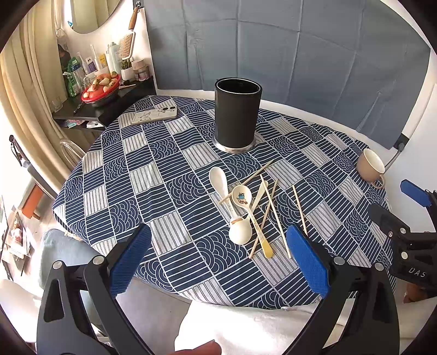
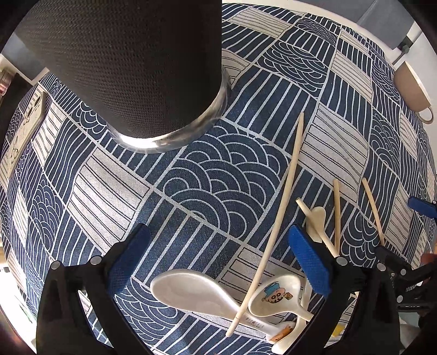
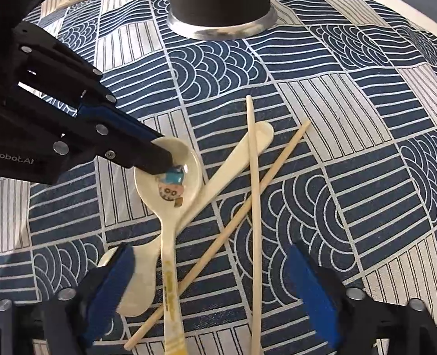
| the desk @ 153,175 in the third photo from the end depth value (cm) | 38 |
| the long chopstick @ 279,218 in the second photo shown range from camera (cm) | 11 |
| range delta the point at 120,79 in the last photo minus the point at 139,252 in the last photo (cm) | 6 |
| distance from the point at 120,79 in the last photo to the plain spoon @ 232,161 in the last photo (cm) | 13 |
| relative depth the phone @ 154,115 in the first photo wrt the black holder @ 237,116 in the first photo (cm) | 18 |
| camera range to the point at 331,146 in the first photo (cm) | 45 |
